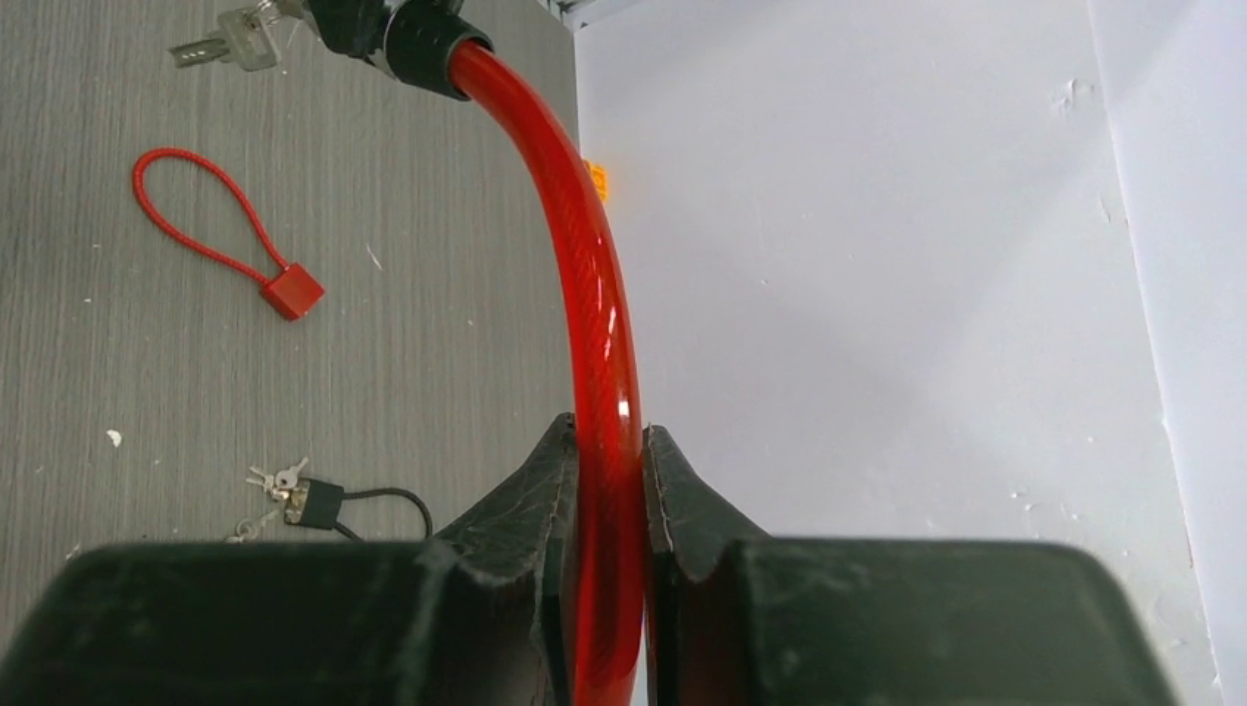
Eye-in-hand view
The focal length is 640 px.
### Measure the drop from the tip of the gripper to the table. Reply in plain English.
I'd estimate 37.8 centimetres.

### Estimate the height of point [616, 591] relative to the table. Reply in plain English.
It's 39.8 centimetres up.

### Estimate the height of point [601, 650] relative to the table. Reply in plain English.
It's 39.6 centimetres up.

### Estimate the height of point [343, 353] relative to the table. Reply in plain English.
It's 0.0 centimetres up.

